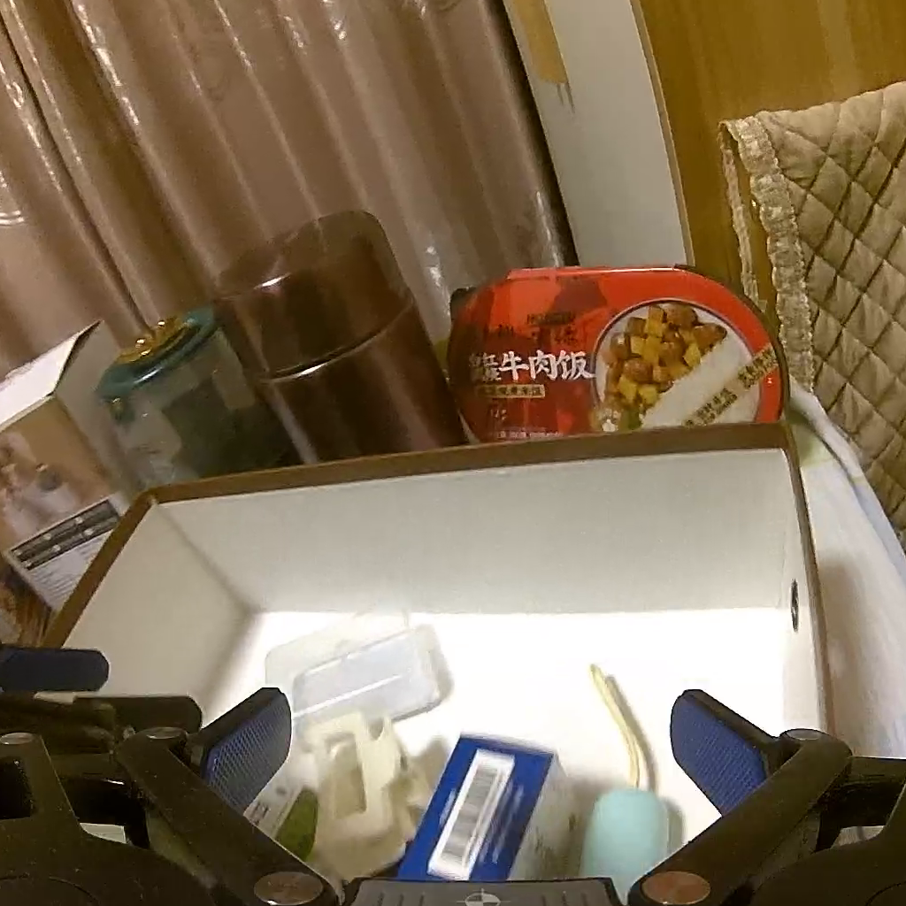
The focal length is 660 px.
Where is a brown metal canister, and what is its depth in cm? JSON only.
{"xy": [329, 335], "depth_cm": 33.6}
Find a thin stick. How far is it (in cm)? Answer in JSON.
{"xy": [621, 720], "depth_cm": 28.5}
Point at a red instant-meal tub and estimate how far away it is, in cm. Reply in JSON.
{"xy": [617, 366], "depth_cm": 36.1}
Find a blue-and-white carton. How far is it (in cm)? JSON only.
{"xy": [484, 804], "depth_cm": 21.7}
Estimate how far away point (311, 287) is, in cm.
31.9
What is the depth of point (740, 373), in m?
0.328
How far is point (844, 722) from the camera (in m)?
0.256
